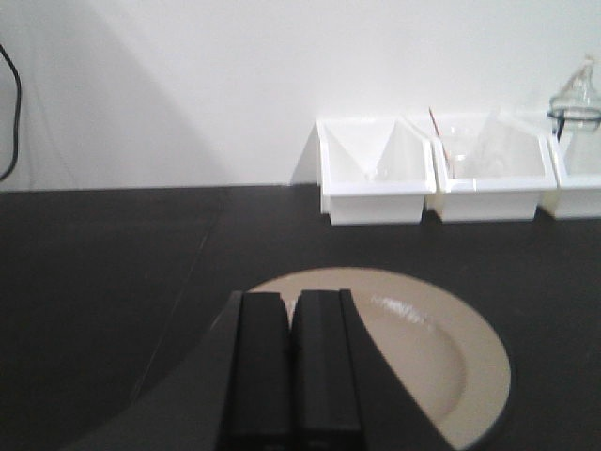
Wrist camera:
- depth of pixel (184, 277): 55.0 centimeters
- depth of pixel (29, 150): 86.4 centimeters
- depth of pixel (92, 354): 42.5 centimeters
